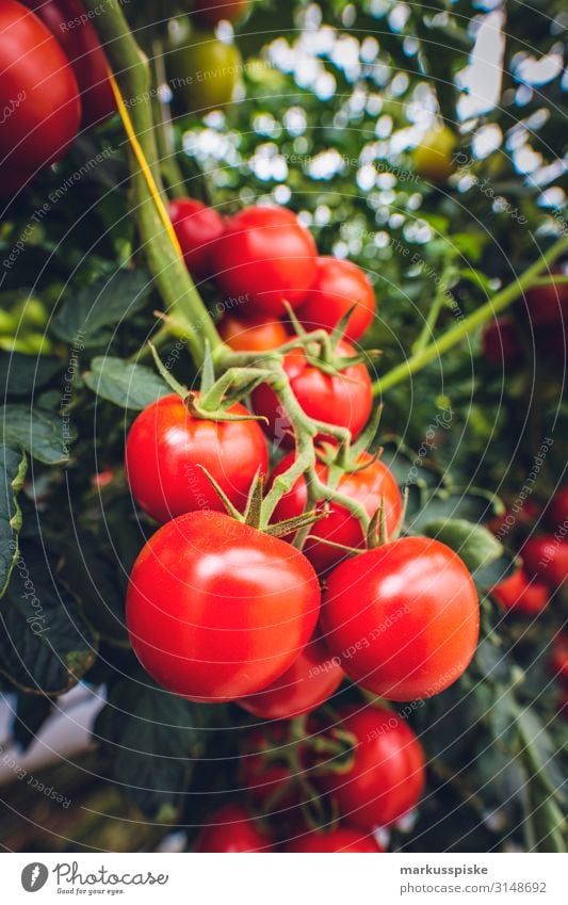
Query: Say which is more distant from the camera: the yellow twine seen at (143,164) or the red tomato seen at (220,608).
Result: The yellow twine.
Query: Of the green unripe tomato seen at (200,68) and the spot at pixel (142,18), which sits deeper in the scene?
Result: The green unripe tomato seen at (200,68).
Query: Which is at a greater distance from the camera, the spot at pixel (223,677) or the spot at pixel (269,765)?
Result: The spot at pixel (269,765).
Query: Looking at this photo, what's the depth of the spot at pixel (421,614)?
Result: 0.341 meters.
